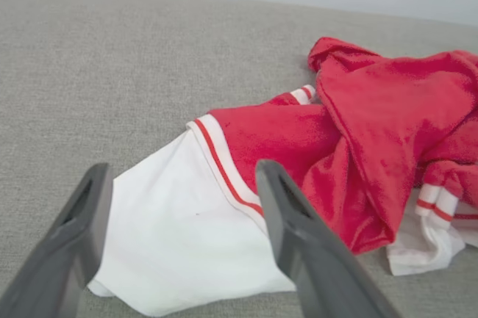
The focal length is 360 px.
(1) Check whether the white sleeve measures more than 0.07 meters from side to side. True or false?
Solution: True
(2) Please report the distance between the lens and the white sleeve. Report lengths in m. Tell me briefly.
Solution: Around 0.208 meters.
